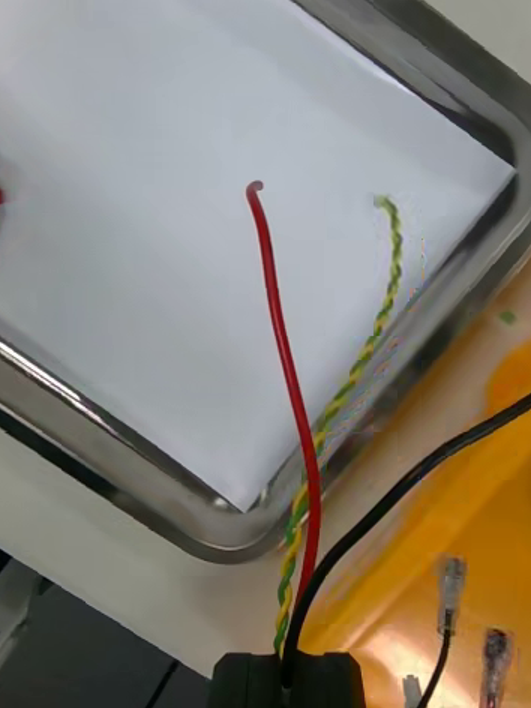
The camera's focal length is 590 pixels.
sensor-to-spot at (x=128, y=53) distance	26.6 centimetres
sensor-to-spot at (x=510, y=291) distance	27.1 centimetres
sensor-to-spot at (x=326, y=45) distance	25.3 centimetres
distance from camera to the spot at (x=368, y=14)	22.8 centimetres
the spot at (x=210, y=24) distance from viewpoint	25.8 centimetres
the spot at (x=198, y=377) distance from viewpoint	30.3 centimetres
3D dist the spot at (x=198, y=377) to the spot at (x=210, y=24)	15.9 centimetres
